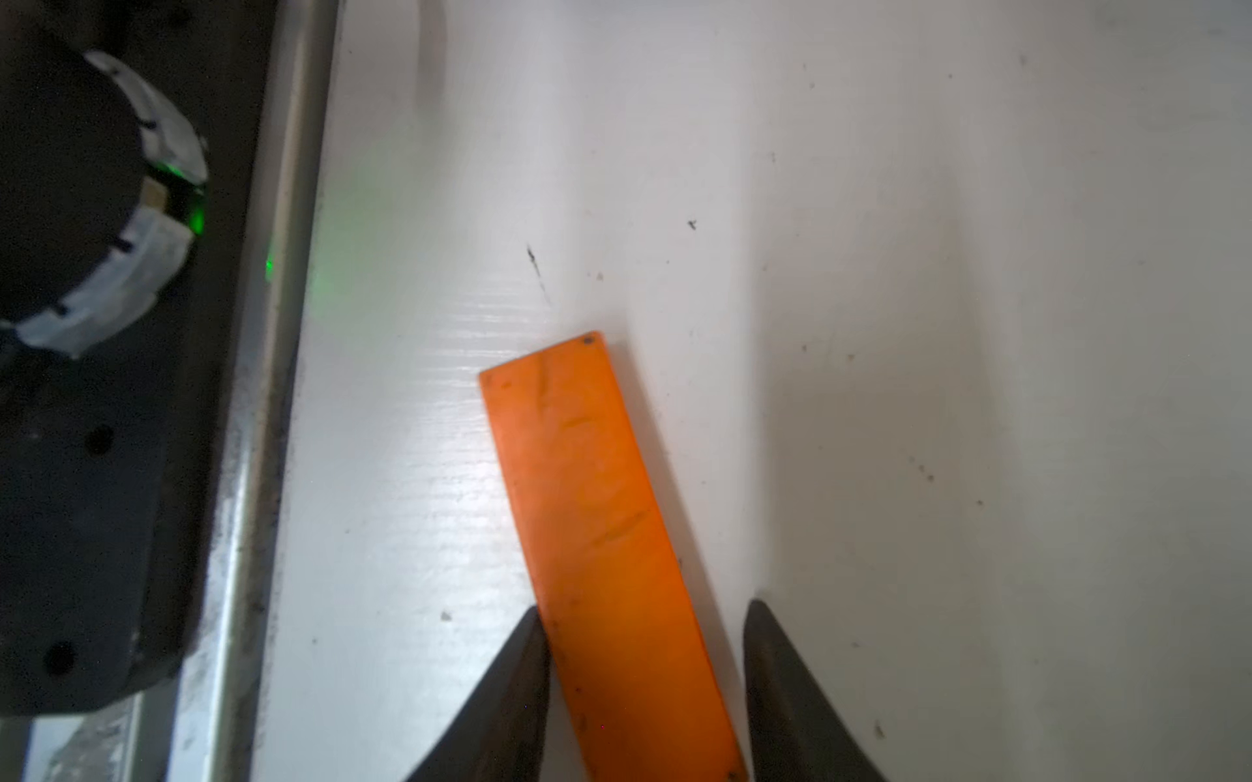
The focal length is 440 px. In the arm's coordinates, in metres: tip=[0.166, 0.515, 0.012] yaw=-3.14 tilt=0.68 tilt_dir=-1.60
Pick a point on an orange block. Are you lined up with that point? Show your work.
Orange block: pixel (595, 528)
Going straight down, the gripper lands at: (635, 635)
Error right in the image ≈ -0.008 m
Error up in the image ≈ 0.022 m
Image right, in the arm's axes = (cos(yaw), sin(yaw)) = (cos(-3.14), sin(-3.14)) = (-1.000, -0.002)
Image up, in the arm's axes = (-sin(yaw), cos(yaw)) = (0.002, -1.000)
Move = error right × image right + error up × image up = -0.008 × (-1.000, -0.002) + 0.022 × (0.002, -1.000) = (0.008, -0.022) m
New position = tip + move = (0.166, 0.515) + (0.008, -0.022) = (0.174, 0.493) m
Distance to move = √(0.008² + (-0.022)²) = 0.023 m
Lined up (within 0.02 m)? 0.023 ≥ 0.02, so no
